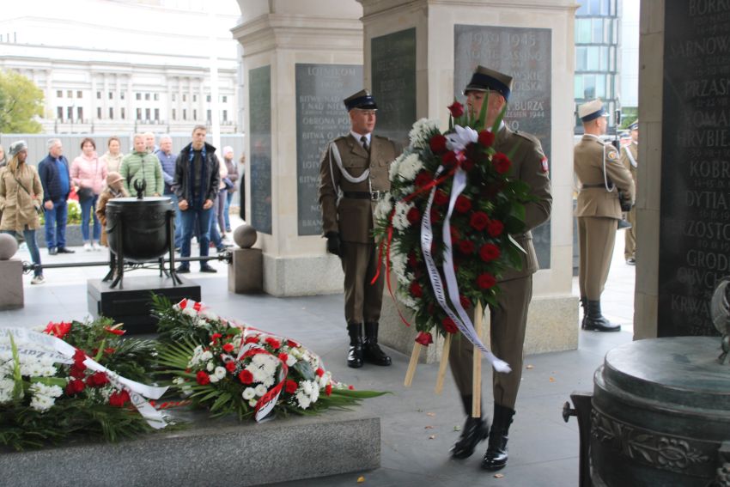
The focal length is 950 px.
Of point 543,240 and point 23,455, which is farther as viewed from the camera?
point 543,240

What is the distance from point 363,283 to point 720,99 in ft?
11.1

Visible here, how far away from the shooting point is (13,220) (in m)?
12.0

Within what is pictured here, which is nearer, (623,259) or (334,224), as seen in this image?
(334,224)

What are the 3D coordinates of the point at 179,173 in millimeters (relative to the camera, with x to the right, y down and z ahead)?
(-2342, -891, 12078)

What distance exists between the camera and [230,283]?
1096cm

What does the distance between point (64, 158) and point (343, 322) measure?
315 inches

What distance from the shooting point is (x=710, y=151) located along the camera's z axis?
4.54 meters

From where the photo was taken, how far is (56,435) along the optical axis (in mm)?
4262

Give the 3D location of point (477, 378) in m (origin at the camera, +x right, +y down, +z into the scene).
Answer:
(0.51, 0.61, 4.35)

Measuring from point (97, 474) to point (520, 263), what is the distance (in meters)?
2.13

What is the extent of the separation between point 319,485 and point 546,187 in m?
1.82

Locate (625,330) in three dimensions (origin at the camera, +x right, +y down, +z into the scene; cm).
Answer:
(232, 77, 848)

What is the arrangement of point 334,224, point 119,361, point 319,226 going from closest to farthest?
point 119,361
point 334,224
point 319,226

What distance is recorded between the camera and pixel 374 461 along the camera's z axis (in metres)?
4.78

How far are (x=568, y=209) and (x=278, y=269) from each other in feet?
12.8

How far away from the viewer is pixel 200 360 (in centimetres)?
488

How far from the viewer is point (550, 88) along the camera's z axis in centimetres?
737

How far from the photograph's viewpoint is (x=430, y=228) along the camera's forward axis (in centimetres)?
431

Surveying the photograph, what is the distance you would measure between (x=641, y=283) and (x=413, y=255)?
4.68 feet

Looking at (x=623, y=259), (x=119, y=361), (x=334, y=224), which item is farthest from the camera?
(x=623, y=259)

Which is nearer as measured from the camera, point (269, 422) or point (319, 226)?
point (269, 422)

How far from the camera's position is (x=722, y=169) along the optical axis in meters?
4.46
